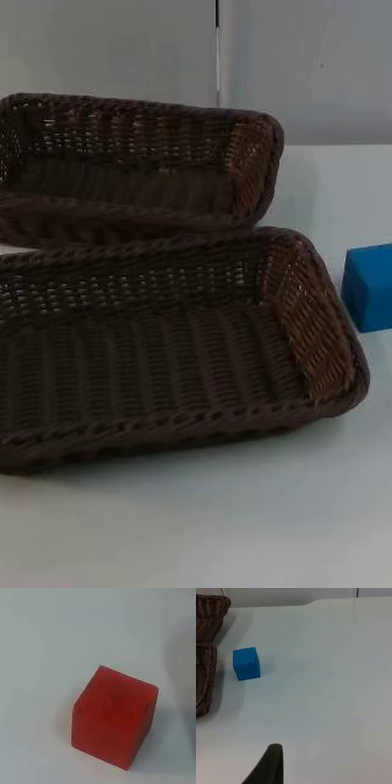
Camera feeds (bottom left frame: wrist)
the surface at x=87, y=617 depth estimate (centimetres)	57.5
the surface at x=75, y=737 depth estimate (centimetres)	46.3
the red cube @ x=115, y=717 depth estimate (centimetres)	43.8
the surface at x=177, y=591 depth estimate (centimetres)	60.6
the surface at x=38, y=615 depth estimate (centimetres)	57.3
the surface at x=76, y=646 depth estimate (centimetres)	54.8
